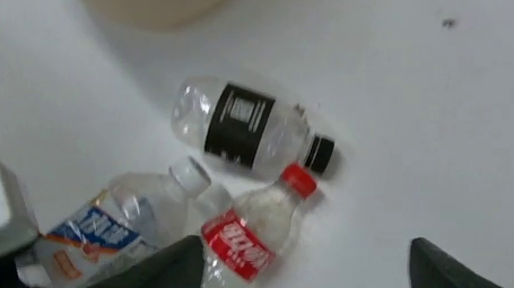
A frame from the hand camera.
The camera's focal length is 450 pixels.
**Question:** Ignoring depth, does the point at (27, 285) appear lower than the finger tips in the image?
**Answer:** Yes.

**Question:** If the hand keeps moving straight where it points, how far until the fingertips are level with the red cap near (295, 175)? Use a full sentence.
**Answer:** For the fingertips to be even with the red cap near (295, 175), the arm must advance 156 mm.

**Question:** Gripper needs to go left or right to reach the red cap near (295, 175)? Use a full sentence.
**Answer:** To reach the red cap near (295, 175), the hand has to go left.

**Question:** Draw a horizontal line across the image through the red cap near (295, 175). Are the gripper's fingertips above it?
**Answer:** No.

